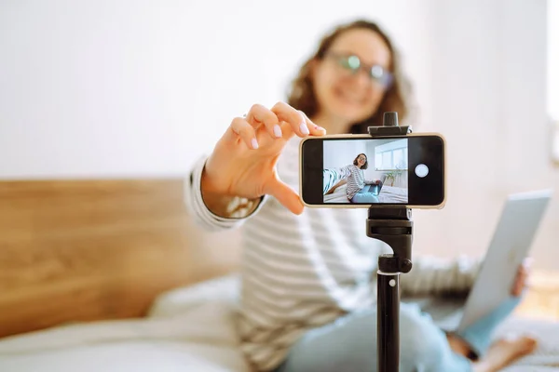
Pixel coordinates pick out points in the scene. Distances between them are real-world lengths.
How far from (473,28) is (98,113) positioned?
171 cm

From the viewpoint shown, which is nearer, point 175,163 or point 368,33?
point 368,33

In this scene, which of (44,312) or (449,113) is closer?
(44,312)

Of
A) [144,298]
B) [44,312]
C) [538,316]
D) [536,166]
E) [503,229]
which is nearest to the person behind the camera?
[503,229]

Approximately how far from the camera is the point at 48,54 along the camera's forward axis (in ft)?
3.38

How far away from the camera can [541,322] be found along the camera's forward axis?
108cm

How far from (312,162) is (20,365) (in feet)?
1.91

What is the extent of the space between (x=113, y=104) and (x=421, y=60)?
1.56m

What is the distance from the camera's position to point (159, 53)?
1268 millimetres

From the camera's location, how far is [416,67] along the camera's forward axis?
223cm

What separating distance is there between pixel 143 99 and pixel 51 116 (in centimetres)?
25

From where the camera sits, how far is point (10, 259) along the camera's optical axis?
93 cm

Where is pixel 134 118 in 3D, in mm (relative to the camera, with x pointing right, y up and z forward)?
(-353, 165, 1213)

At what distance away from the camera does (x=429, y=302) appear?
3.67 feet

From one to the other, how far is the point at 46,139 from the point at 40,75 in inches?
5.1

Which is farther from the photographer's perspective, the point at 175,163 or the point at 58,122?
the point at 175,163

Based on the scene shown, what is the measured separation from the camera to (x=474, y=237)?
2.20 metres

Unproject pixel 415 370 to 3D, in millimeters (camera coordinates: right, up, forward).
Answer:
(188, -255, 686)

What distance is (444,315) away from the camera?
1.04 metres

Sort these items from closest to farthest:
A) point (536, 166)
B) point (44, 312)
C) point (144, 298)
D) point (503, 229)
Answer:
point (503, 229) < point (44, 312) < point (144, 298) < point (536, 166)

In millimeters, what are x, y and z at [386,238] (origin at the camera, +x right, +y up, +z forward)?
(100, -50, 469)

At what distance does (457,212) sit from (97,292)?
66.4 inches

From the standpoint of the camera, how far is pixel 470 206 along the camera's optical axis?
2.21m
